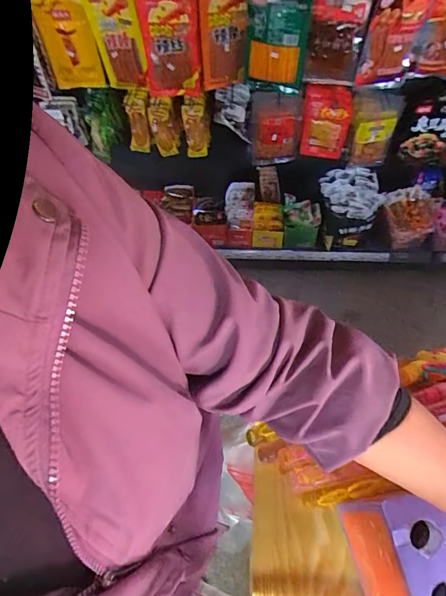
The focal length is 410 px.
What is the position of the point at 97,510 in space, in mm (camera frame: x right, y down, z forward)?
(-64, 107, 211)

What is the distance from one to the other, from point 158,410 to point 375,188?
5.037ft

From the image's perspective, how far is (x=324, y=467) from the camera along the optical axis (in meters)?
0.344

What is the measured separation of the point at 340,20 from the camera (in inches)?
44.38

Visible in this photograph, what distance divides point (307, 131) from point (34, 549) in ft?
4.923

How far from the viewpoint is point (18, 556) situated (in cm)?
19.4

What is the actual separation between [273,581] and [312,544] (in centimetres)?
6.3

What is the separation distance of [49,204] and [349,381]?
0.244 metres

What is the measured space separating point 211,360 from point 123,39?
50.35 inches

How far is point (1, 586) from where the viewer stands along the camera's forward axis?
0.629 ft

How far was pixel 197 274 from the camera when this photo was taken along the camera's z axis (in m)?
0.277

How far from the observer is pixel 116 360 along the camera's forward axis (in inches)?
8.49

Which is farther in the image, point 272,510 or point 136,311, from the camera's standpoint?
point 272,510

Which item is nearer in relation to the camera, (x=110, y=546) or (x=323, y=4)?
(x=110, y=546)

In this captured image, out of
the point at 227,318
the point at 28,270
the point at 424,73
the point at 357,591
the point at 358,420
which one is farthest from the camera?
the point at 424,73

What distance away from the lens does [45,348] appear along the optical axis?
180mm

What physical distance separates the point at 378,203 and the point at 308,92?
49.3cm

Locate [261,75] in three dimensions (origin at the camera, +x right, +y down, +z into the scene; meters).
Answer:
(0.125, -0.728, 1.334)

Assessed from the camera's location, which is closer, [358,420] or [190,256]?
[190,256]

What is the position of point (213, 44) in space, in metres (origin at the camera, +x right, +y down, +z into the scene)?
(-0.028, -0.777, 1.246)

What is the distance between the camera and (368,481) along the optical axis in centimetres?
54.5

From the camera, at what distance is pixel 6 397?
0.172 m

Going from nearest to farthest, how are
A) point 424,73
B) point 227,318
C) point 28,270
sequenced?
point 28,270 < point 227,318 < point 424,73
